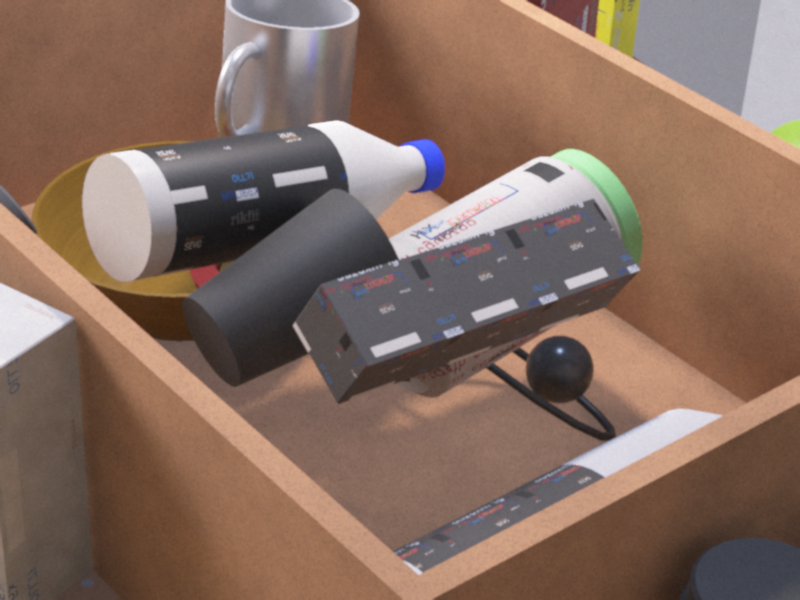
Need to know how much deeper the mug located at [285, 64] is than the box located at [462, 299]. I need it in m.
That's about 0.232 meters.
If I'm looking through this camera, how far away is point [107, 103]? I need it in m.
I'd say 1.232 meters.
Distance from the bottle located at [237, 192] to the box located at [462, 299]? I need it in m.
It's about 0.141 meters.
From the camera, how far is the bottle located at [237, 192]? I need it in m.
About 0.940 meters.
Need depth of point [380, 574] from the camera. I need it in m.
I'd say 0.703 meters.
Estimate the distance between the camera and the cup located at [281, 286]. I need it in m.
0.903 meters.
